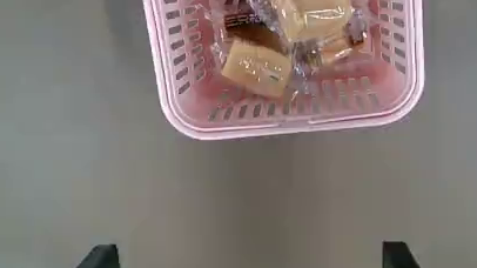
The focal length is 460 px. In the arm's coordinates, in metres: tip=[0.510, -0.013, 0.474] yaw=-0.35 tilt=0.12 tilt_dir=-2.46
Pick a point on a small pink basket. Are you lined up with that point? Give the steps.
Small pink basket: at (201, 102)
Where the gripper would land: (293, 64)
Error right in the image ~ -0.112 m
Error up in the image ~ -0.051 m
Image right, in the arm's axes = (cos(yaw), sin(yaw)) = (cos(-0.35), sin(-0.35)) = (0.939, -0.343)
Image up, in the arm's axes = (-sin(yaw), cos(yaw)) = (0.343, 0.939)
Move = error right * image right + error up * image up = -0.112 * (0.939, -0.343) + (-0.051) * (0.343, 0.939) = (-0.123, -0.009) m
Goal = tip + move = (0.510, -0.013) + (-0.123, -0.009) = (0.387, -0.022) m
Distance to move = sqrt((-0.123)**2 + (-0.009)**2) = 0.123 m
Lined up (within 0.02 m)? 0.123 >= 0.02, so no
